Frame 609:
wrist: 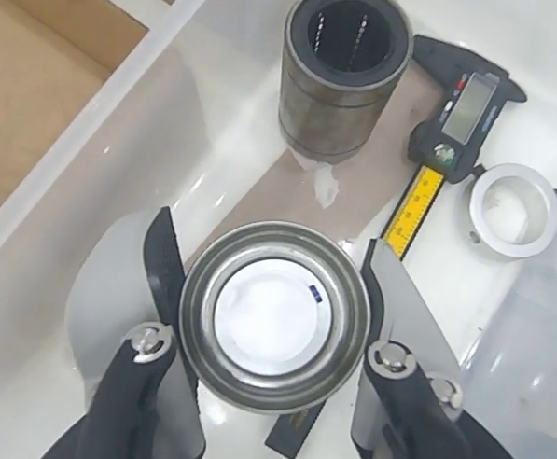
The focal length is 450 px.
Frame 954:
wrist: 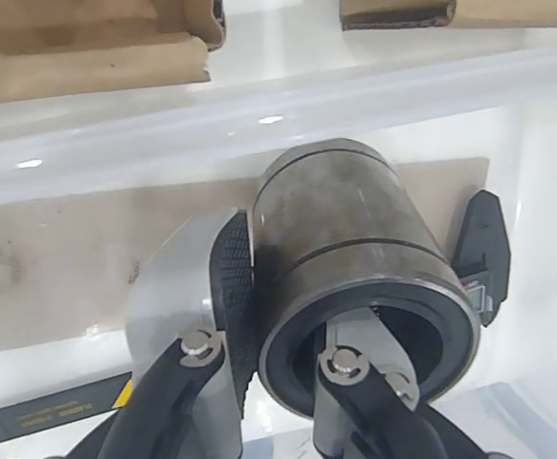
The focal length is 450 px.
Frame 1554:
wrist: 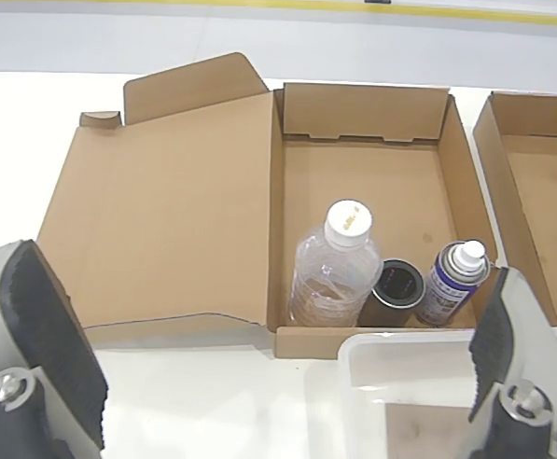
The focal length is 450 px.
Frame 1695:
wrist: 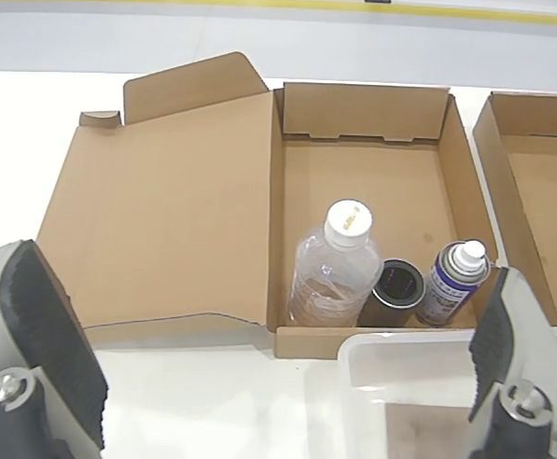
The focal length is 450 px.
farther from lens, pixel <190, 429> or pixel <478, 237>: pixel <478, 237>
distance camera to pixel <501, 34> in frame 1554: 2191 mm
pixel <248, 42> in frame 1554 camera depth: 2131 mm
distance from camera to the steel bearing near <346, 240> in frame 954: 113 mm
